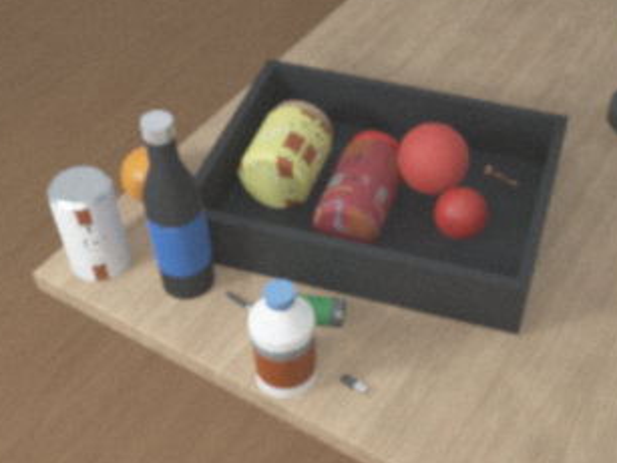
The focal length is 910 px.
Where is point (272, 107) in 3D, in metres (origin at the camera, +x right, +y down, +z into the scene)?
(-0.047, -0.165, 1.242)

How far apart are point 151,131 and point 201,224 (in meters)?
0.133

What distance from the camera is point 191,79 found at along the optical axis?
7.772ft

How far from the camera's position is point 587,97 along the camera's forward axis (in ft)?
4.172

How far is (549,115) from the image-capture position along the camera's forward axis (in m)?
1.128

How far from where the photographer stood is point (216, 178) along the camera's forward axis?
1.099m

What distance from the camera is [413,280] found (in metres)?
0.980

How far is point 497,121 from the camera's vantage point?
3.782 ft

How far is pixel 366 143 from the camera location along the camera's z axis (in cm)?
109.4

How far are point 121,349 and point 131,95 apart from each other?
0.789 meters

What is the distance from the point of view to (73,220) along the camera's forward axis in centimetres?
98.9

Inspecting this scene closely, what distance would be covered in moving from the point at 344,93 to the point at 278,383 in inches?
17.46

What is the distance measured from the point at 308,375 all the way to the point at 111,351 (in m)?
0.927

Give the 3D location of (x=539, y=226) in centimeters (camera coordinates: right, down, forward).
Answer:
(25.6, -0.5, 99.5)
